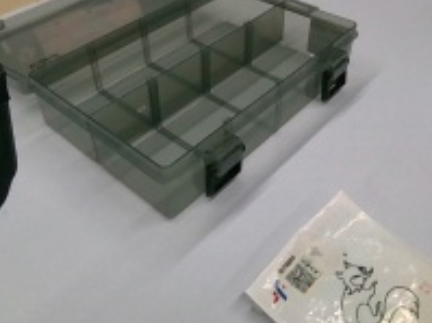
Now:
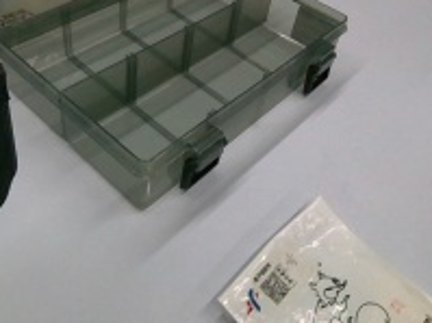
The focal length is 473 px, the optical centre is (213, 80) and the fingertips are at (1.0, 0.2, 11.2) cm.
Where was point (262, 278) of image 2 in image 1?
[287, 270]
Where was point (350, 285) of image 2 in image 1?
[377, 271]
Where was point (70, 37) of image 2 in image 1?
[99, 73]
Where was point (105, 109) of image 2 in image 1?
[135, 132]
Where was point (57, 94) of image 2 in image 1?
[87, 119]
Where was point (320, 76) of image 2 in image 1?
[336, 82]
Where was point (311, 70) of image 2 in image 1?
[325, 76]
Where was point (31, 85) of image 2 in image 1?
[67, 117]
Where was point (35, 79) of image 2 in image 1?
[70, 110]
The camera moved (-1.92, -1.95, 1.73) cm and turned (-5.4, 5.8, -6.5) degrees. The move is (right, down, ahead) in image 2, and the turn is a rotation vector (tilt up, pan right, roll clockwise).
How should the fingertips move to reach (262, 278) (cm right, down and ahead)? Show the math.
Match in image 1: (287, 270)
Lens distortion: small
With the camera's turn undone = (287, 270) rotated by (5.4, -5.8, 6.5) degrees = (218, 223)
Disparity in y = 223 - 278 = -55 px
Pixels from centre = 223 - 80 = 143 px
Depth = (focal length * move down - pixels from centre * move ahead) / disparity = (473 * (-1.95) - 143 * 1.73) / (-55) = (-922.35 - 247.39) / (-55) = -1169.74 / (-55) = 21.3 cm
Right of the camera = (x - centre x) * depth / focal length = (262 - 213) * 21.3 / 473 = 2.2 cm
Down from the camera = (y - centre y) * depth / focal length = (278 - 80) * 21.3 / 473 = 8.9 cm
Offset = (right, down, depth) - fingertips = (2.2, 8.9, 21.3) - (1.0, 0.2, 11.2) = (1.2, 8.7, 10.1) cm
If I closed now, would that point be between the fingertips? no
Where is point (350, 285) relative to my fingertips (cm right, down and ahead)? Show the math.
Match in image 1: (377, 271)
Lens distortion: small
With the camera's turn undone = (377, 271) rotated by (5.4, -5.8, 6.5) degrees = (302, 230)
Disparity in y = 230 - 285 = -55 px
Pixels from centre = 230 - 80 = 150 px
Depth = (focal length * move down - pixels from centre * move ahead) / disparity = (473 * (-1.95) - 150 * 1.73) / (-55) = (-922.35 - 259.5) / (-55) = -1181.85 / (-55) = 21.5 cm
Right of the camera = (x - centre x) * depth / focal length = (350 - 213) * 21.5 / 473 = 6.2 cm
Down from the camera = (y - centre y) * depth / focal length = (285 - 80) * 21.5 / 473 = 9.3 cm
Offset = (right, down, depth) - fingertips = (6.2, 9.3, 21.5) - (1.0, 0.2, 11.2) = (5.2, 9.1, 10.3) cm
If I closed now, would that point be between the fingertips? no
